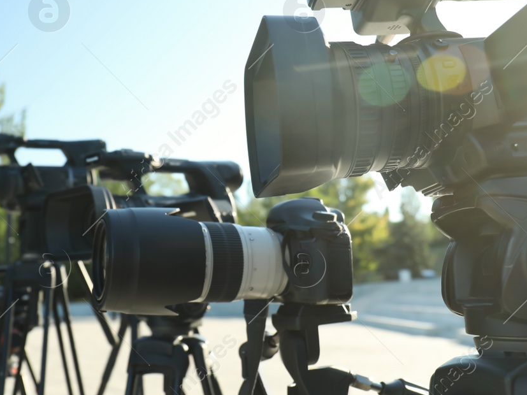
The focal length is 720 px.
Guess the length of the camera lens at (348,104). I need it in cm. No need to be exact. Around 17 cm, longest side.
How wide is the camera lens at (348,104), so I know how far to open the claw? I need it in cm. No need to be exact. Roughly 12 cm.
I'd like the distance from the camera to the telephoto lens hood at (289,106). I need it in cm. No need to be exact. It's roughly 50 cm from the lens.
